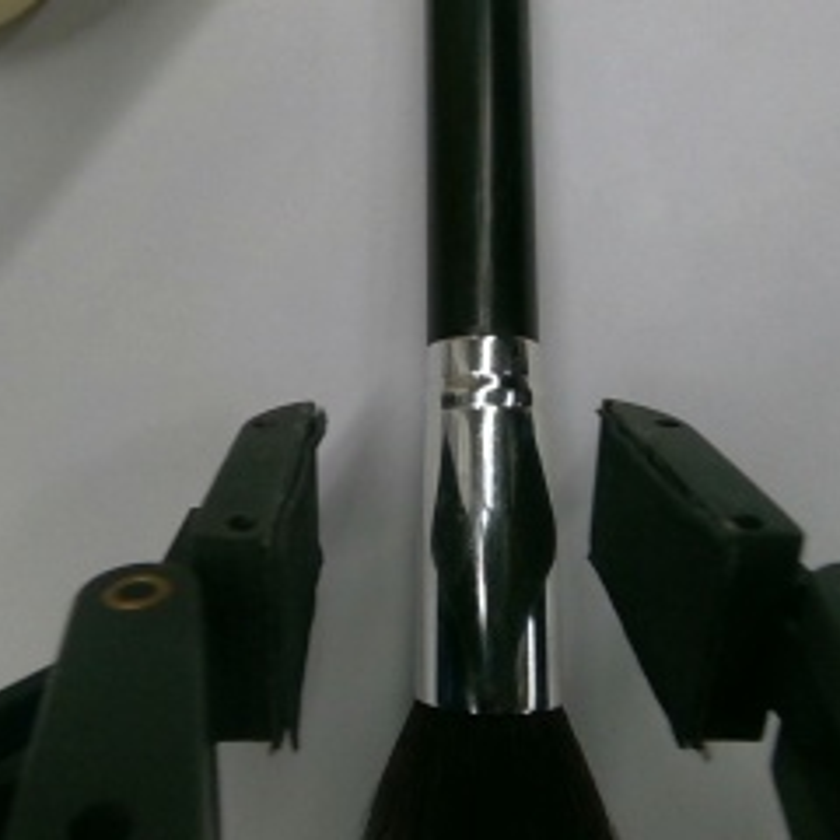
Query: depth from camera for the makeup brush at (488, 778)
Report lengths in centimetres.
Result: ~8.2 cm
Query: What's the real length of the silver ferrule, longest dimension? Report lengths in centimetres.
Result: ~4.5 cm
Query: The black handle at (484, 288) is how far from the silver ferrule at (488, 673)? Report lengths in centimetres.
Result: ~5.1 cm
